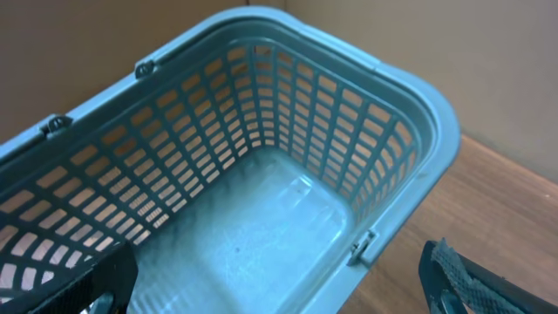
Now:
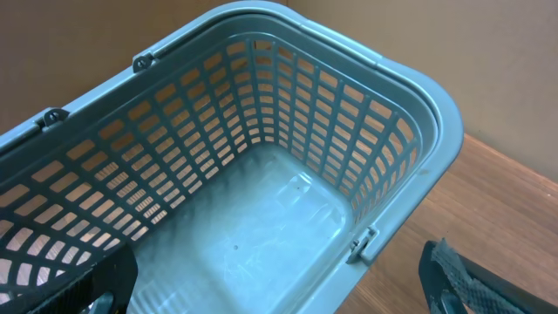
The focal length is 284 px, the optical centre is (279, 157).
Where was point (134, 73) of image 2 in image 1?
[136, 79]
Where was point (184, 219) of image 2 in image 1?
[186, 222]
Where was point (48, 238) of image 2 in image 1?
[52, 243]
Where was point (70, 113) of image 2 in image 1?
[73, 120]
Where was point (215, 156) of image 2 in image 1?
[216, 160]
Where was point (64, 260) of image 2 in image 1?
[67, 264]
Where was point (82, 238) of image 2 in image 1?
[85, 242]
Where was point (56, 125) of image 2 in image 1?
[60, 131]
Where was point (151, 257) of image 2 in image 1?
[153, 261]
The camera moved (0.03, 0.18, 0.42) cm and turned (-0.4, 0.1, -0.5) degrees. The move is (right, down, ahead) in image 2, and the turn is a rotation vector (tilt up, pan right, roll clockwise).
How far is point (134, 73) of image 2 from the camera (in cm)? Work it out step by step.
Same point in image 1: (136, 79)
Lens distortion: small
Corrected for the turn = (136, 79) rotated by (0.4, -0.1, 0.5) degrees = (136, 76)
Parallax in y = 76 - 73 = 3 px, too small to triangulate
Depth ≈ 30.3 cm
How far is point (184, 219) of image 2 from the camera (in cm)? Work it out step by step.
Same point in image 1: (186, 222)
Lens distortion: small
Corrected for the turn = (186, 222) rotated by (0.4, -0.1, 0.5) degrees = (185, 219)
Parallax in x = 185 - 184 = 1 px, too small to triangulate
Depth ≈ 46.5 cm
